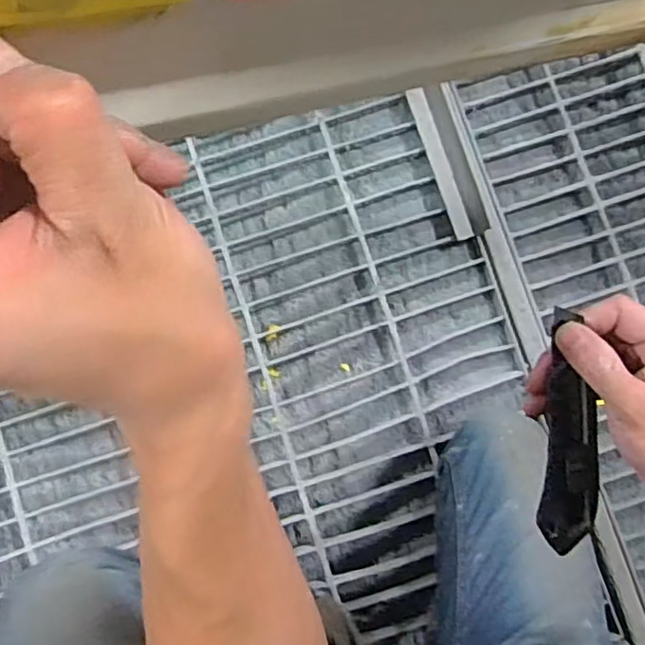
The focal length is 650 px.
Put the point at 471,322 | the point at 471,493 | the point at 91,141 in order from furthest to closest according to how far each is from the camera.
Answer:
the point at 471,322 > the point at 471,493 > the point at 91,141

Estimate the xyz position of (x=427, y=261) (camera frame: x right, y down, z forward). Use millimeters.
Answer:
(150, -88, 938)

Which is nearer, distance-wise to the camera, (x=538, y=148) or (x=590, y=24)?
(x=590, y=24)

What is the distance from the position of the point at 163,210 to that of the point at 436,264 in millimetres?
794

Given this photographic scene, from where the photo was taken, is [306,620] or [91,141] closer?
[91,141]

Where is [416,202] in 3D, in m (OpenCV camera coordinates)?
(0.135, -0.172, 0.939)

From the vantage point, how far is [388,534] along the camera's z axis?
933 millimetres

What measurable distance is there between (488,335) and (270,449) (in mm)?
358

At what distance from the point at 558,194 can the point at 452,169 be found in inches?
6.70

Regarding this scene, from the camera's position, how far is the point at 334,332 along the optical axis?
956 millimetres

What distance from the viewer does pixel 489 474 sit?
749 millimetres

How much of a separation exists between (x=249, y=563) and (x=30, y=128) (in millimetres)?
175

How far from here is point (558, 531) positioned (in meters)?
0.421

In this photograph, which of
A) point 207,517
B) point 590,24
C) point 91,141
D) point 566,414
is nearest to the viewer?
point 91,141

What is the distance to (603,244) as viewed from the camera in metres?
0.932

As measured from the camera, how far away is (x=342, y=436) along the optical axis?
0.951m

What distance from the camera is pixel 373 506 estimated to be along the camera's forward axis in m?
0.937

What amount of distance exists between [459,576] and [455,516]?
6.7cm

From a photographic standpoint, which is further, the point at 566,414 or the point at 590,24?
the point at 566,414

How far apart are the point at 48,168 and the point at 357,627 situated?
0.946m

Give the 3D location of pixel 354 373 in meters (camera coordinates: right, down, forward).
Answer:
(0.046, 0.073, 0.948)

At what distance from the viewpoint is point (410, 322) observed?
0.925m

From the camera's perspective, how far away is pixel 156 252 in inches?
6.51
